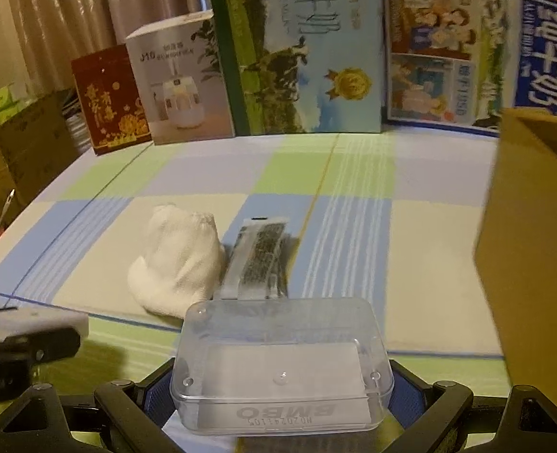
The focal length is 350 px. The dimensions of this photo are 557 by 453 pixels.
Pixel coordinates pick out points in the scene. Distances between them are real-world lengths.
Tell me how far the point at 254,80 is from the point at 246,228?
246 mm

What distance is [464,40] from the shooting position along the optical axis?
0.379 meters

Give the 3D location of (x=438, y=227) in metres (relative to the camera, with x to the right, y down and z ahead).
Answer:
(0.142, -0.002, 0.299)

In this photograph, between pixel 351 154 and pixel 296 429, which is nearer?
pixel 296 429

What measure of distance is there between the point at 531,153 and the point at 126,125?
53.7 centimetres

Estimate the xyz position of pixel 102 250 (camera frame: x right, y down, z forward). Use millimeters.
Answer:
(-179, 20, 335)

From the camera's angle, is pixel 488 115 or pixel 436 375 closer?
pixel 436 375

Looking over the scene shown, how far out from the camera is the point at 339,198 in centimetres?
35.1

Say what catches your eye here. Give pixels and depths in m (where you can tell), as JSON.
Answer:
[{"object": "packet", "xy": [260, 253], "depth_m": 0.263}, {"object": "sock", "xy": [177, 263], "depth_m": 0.252}, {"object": "clear plastic box", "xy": [281, 369]}]

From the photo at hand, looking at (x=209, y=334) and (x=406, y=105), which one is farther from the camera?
(x=406, y=105)

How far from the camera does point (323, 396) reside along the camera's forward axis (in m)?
0.103

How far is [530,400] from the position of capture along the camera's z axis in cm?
6.7

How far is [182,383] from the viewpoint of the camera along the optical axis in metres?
0.104

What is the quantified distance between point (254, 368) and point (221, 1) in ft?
1.403

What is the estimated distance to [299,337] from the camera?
12.4 cm

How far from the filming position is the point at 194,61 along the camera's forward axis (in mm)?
438

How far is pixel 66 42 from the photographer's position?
1.339m

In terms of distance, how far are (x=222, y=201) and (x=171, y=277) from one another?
13.8cm
